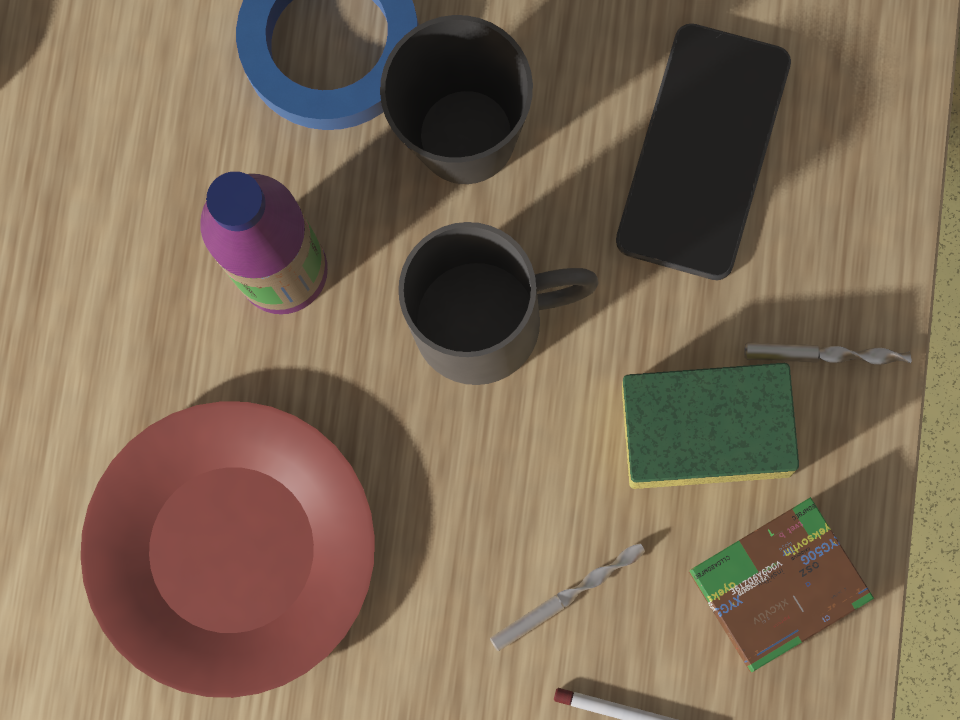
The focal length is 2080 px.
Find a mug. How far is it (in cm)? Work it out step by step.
Position in the image: (479, 301)
Edge pixels: (421, 354), (522, 250)
Size in pixels = √((522 − 421)² + (354 − 250)²) = 145 px
True size ≈ 8.4 cm
Distance = focal length × true size ÷ size in pixels = 2080 × 8.4 ÷ 145 = 120.5 cm
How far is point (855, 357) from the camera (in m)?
1.254
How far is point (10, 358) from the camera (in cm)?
128.8
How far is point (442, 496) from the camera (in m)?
1.260
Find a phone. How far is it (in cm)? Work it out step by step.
Position in the image: (703, 151)
Edge pixels: (670, 267), (736, 35)
Size in pixels = √((736 − 670)² + (267 − 35)²) = 241 px
True size ≈ 15.2 cm
Distance = focal length × true size ÷ size in pixels = 2080 × 15.2 ÷ 241 = 131.2 cm
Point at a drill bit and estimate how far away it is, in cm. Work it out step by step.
Position in the image: (820, 353)
Edge pixels: (745, 351), (910, 357)
Size in pixels = √((910 − 745)² + (357 − 351)²) = 165 px
True size ≈ 9.9 cm
Distance = focal length × true size ÷ size in pixels = 2080 × 9.9 ÷ 165 = 124.8 cm
